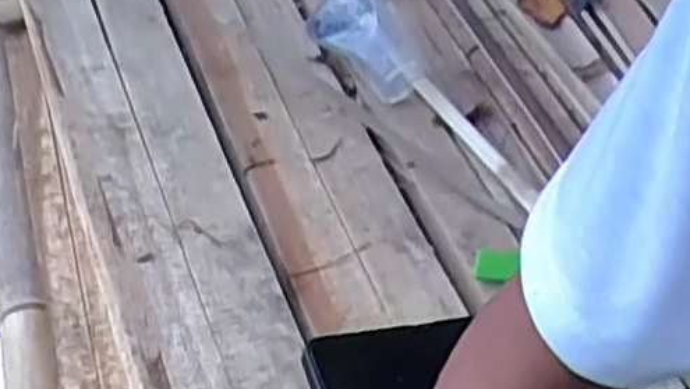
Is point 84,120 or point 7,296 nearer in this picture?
point 84,120

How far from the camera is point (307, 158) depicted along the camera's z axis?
687mm

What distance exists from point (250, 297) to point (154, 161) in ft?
0.434

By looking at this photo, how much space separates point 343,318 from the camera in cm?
60.3

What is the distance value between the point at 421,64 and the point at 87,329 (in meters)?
0.316

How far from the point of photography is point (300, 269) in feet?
2.048

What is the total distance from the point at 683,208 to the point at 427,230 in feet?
1.245

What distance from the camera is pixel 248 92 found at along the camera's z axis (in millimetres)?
736

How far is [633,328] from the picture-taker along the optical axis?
1.047ft

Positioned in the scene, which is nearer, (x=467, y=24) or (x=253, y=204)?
(x=253, y=204)

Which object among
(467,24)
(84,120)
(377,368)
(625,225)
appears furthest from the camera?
(467,24)

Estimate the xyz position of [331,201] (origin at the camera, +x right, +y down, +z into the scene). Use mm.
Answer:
(-10, 5, 667)

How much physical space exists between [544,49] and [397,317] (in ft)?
1.031

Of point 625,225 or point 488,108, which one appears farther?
point 488,108

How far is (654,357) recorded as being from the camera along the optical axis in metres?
0.323

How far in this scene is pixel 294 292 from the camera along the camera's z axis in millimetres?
620

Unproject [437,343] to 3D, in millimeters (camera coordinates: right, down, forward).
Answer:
(54, 88, 562)

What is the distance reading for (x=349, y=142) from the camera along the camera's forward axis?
2.305 feet

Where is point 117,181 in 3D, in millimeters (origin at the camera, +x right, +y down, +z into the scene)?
(-148, -8, 625)

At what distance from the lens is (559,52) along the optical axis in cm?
79.8

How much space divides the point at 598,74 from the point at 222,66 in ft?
1.005

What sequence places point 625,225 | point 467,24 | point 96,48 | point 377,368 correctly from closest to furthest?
point 625,225
point 377,368
point 96,48
point 467,24

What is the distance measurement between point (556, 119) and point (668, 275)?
18.63 inches
